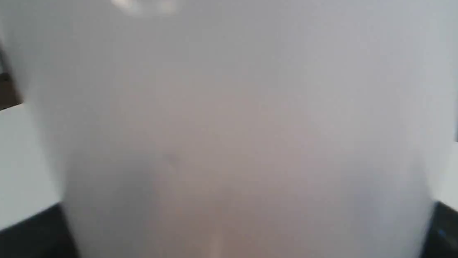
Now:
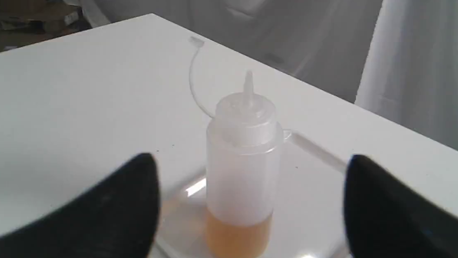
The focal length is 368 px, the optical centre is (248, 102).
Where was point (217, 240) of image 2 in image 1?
out of view
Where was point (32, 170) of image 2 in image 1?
out of view
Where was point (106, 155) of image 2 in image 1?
out of view
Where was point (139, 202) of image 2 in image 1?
on the gripper
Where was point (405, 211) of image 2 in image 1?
on the gripper
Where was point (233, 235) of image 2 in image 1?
out of view
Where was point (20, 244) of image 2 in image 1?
on the gripper
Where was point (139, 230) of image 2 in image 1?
on the gripper
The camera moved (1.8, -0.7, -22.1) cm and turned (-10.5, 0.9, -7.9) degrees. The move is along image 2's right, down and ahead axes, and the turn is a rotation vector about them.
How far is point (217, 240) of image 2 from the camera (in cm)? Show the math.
Match in image 1: out of view, so can't triangulate
Depth ≈ 36.0 cm
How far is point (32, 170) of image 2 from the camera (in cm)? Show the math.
Match in image 1: out of view, so can't triangulate
Depth ≈ 45.5 cm
